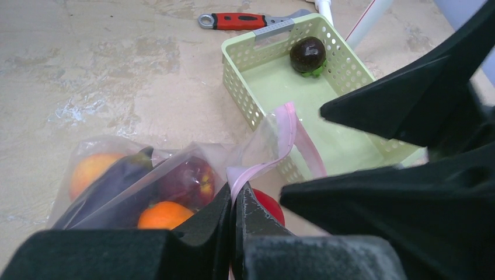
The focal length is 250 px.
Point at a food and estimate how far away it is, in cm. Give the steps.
Position in the image: (308, 52)
Edge pixels: (308, 37), (308, 75)
Span in the image = 75 - 37 = 38 px
Actual span: about 6.7 cm
Distance from the camera = focal length * actual span / span in the image = 250 * 6.7 / 38 = 44.1 cm
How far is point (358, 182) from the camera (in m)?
0.100
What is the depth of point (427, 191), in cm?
8.2
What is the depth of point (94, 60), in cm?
40.6
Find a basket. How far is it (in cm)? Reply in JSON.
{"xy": [263, 83], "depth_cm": 45.9}
